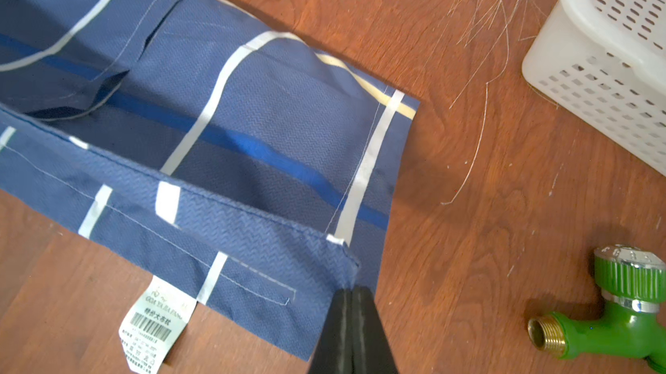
What's the range from the camera to the white perforated plastic basket at (639, 56)?
Options: 3.6 centimetres | 7.2 centimetres | 14.3 centimetres
14.3 centimetres
5.7 centimetres of clearance, enough for the small white printed label at (158, 315)?
Options: Yes | No
Yes
How far is the white perforated plastic basket at (639, 56) away from the green hose fitting at (631, 273)?
Options: 13.8 centimetres | 6.9 centimetres
13.8 centimetres
